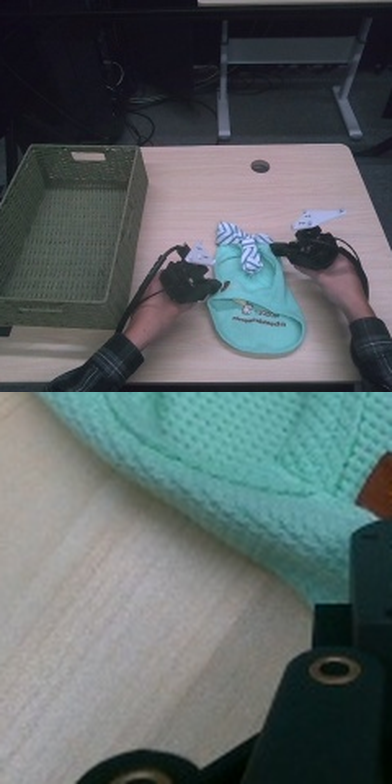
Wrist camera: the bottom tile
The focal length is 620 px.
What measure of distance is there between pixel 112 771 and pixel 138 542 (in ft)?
0.250

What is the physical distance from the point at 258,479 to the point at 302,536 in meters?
0.026

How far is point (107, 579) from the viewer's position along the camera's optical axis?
0.134m

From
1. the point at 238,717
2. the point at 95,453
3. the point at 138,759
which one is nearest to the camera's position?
the point at 138,759

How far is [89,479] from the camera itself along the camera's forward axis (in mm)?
142

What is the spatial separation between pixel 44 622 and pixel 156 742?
3.3 cm

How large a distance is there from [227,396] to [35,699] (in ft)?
0.244

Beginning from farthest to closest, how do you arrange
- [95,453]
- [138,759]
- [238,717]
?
1. [95,453]
2. [238,717]
3. [138,759]

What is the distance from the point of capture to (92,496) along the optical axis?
140 mm

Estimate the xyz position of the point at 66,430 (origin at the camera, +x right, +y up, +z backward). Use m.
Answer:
(-0.028, 0.035, -0.146)

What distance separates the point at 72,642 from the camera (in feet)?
0.430

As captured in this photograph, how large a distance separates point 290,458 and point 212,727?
0.183 ft

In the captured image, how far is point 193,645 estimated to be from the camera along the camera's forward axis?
12.7 centimetres

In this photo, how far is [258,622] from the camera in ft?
0.416

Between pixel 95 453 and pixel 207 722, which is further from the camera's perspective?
pixel 95 453

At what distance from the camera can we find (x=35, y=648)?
13.2 cm

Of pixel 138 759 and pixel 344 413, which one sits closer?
pixel 138 759

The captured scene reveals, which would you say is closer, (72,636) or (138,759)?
(138,759)

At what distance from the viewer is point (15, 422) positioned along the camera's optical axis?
0.487ft

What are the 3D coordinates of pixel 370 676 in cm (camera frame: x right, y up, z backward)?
(1.9, -1.0, -6.7)

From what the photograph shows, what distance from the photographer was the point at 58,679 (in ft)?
0.424

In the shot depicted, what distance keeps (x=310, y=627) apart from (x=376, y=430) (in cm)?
4.2

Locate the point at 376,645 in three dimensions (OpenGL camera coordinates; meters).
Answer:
(0.022, -0.007, -0.074)
